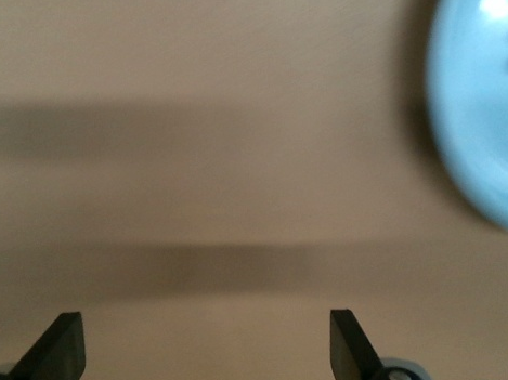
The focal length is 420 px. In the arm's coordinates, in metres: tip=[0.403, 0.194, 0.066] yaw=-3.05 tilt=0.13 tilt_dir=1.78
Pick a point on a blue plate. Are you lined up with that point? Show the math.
Blue plate: pixel (504, 64)
Going straight down, the gripper lands at: (212, 241)
Offset right in the picture ≈ 0.147 m
Offset up in the picture ≈ 0.095 m
Picture right, in the arm's axes = (cos(yaw), sin(yaw)) = (cos(-3.05), sin(-3.05)) = (-0.996, -0.091)
Picture up, in the arm's axes = (-sin(yaw), cos(yaw)) = (0.091, -0.996)
Move = offset right * picture right + offset up * picture up = 0.147 * (-0.996, -0.091) + 0.095 * (0.091, -0.996) = (-0.138, -0.108) m
Target = tip + move = (0.403, 0.194) + (-0.138, -0.108) = (0.265, 0.086) m
Distance to move = sqrt((-0.138)^2 + (-0.108)^2) = 0.175 m
Lined up (within 0.02 m)? 0.175 >= 0.02, so no
